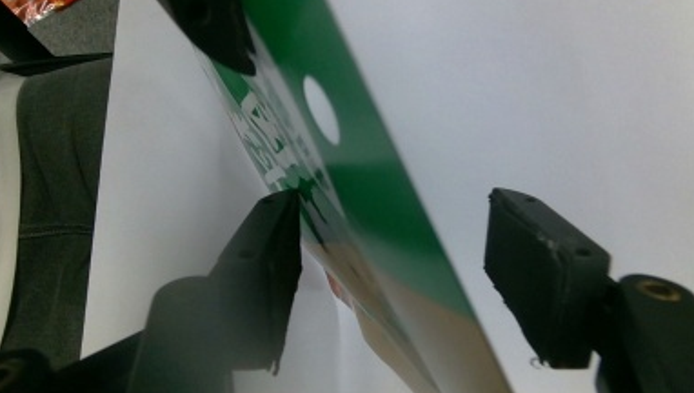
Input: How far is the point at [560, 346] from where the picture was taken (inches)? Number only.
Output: 2.8
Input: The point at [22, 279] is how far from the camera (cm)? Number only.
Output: 38.9
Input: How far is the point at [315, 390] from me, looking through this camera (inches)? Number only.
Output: 9.9
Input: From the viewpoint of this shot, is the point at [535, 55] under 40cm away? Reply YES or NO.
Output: YES.
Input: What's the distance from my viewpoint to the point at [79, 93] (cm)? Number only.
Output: 43.0
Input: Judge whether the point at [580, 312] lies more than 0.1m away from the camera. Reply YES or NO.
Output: NO.
